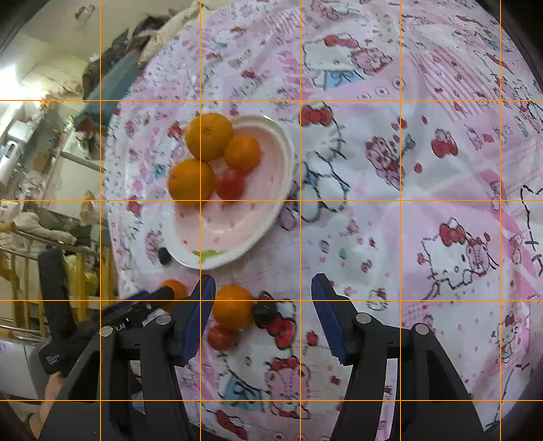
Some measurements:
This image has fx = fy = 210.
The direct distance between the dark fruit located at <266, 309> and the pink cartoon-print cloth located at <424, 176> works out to 0.185 meters.
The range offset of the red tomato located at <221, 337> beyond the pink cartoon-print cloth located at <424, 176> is 0.041 meters.
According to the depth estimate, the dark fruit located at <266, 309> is 0.174 meters from the camera.
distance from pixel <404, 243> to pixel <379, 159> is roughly 0.078 meters
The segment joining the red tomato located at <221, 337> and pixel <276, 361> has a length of 0.058 meters.
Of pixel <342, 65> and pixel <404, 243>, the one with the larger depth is pixel <342, 65>.
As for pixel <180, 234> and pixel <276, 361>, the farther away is pixel <180, 234>.
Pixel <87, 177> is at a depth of 1.845 meters.
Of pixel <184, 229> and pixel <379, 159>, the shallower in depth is pixel <379, 159>.
